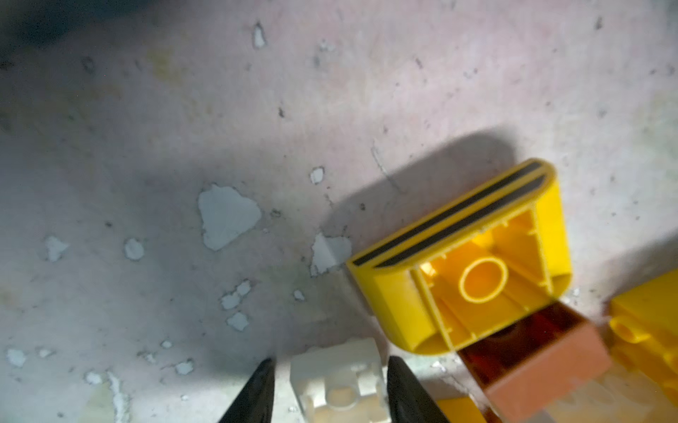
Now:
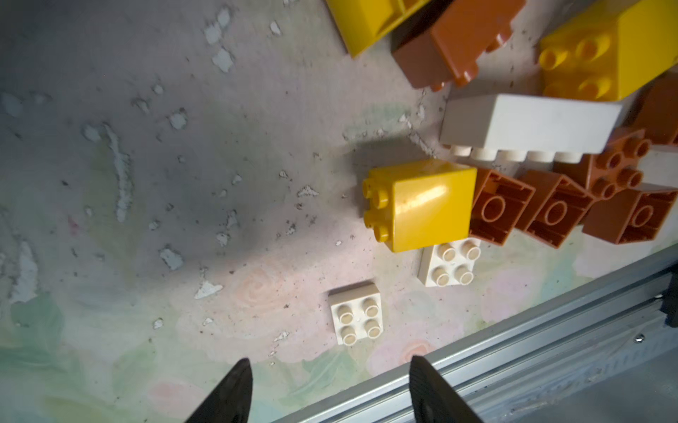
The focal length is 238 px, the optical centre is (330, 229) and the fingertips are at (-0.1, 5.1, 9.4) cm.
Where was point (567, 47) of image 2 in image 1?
[651, 334]
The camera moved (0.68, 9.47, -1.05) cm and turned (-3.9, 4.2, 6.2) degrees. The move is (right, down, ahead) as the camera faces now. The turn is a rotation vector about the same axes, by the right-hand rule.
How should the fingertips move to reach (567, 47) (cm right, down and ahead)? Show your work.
In image 1: (651, 334)
Lens distortion: small, but non-square pixels can throw off triangulation
Depth by eye ≈ 10.9 cm
Right of the camera ≈ 10.8 cm
Down from the camera ≈ -7.8 cm
From the fingertips = (right, down, depth) - fingertips = (10.8, -7.8, 10.9) - (-0.1, 5.1, 9.4) = (10.9, -12.9, 1.5) cm
Would closing now pinch that exact spot? no
